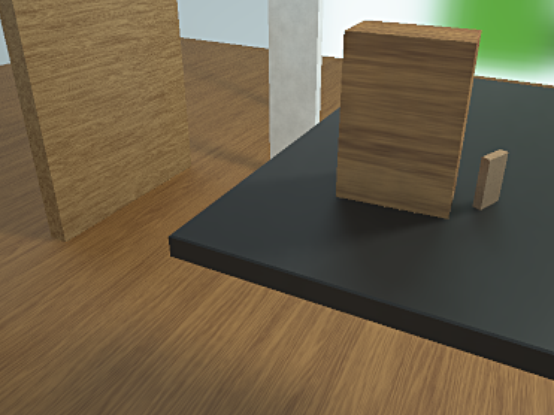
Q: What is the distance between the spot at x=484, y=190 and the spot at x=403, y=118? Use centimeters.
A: 14.0
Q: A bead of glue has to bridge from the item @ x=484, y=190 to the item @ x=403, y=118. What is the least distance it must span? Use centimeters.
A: 2.5
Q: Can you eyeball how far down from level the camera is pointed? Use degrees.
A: 30
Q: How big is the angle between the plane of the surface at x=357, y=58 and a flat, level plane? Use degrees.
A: 90
